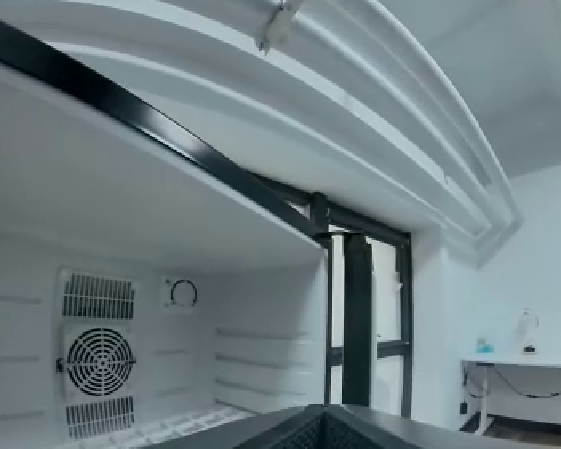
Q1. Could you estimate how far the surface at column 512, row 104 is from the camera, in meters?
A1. approx. 1.6 m

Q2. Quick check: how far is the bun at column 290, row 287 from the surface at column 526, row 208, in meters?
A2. no bun visible

